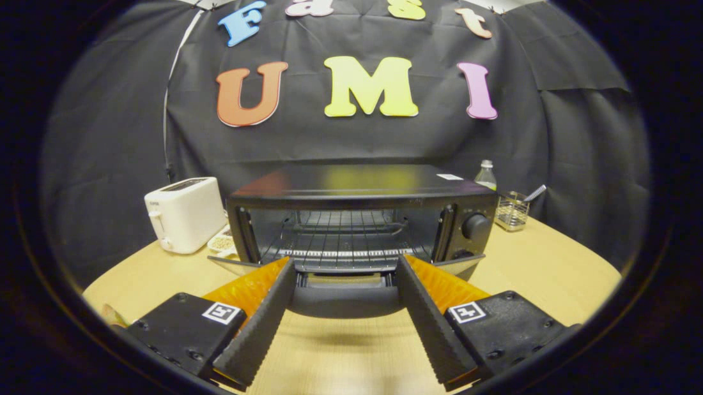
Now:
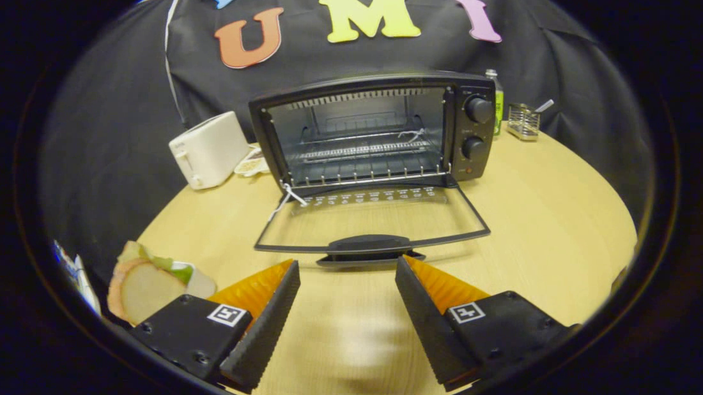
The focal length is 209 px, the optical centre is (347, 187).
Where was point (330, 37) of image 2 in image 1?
[327, 109]
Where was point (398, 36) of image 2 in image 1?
[395, 115]
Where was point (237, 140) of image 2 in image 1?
[215, 210]
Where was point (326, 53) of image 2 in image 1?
[320, 127]
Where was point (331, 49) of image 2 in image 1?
[326, 122]
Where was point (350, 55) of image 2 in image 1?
[344, 132]
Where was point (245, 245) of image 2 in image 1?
hidden
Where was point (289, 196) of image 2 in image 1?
hidden
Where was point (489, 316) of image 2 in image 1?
on the gripper
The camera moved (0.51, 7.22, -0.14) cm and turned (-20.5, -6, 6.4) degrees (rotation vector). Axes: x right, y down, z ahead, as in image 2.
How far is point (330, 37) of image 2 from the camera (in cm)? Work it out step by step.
Match in image 1: (327, 109)
Lens distortion: too large to triangulate
Depth by eye ≈ 54.0 cm
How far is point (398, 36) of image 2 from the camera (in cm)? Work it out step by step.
Match in image 1: (395, 115)
Lens distortion: too large to triangulate
Depth by eye ≈ 52.3 cm
